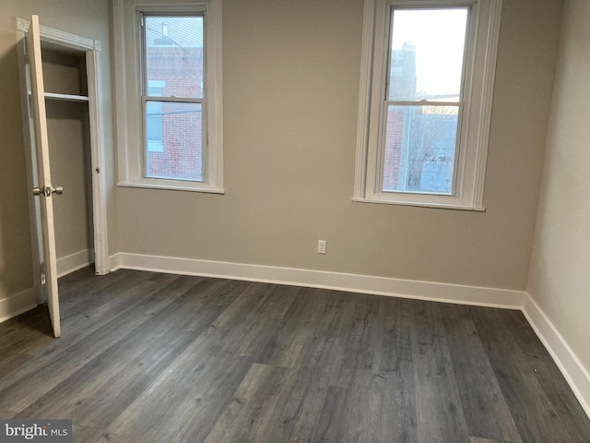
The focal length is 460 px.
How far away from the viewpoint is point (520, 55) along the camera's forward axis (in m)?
3.42

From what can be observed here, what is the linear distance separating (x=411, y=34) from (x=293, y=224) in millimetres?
1820

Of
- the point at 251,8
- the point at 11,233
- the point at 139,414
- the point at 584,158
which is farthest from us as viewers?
the point at 251,8

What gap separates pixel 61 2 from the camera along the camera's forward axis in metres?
3.50

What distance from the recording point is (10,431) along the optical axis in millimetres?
2078

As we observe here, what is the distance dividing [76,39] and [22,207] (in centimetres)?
139

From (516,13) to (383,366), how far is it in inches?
106

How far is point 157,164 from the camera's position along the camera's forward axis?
4.31 meters

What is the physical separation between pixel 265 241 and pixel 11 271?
6.39 feet

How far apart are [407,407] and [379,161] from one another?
2104 mm

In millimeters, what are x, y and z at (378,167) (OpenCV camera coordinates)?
(699, -452, 3896)

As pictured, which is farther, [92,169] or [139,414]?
[92,169]

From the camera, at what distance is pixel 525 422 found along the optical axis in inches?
89.3

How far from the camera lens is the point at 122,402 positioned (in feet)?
7.57

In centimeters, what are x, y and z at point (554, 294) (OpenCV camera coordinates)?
(171, 48, 307)

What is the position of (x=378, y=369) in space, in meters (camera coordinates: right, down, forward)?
(0.49, 0.87, 2.73)

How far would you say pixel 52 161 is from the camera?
3.96 metres

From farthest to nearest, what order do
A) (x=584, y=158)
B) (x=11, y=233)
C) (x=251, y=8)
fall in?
(x=251, y=8), (x=11, y=233), (x=584, y=158)

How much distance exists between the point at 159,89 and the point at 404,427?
3.39 meters

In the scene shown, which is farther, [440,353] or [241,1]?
[241,1]

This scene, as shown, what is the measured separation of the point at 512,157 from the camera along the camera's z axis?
3559mm

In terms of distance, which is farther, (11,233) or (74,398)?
(11,233)

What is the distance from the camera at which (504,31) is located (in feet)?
11.2
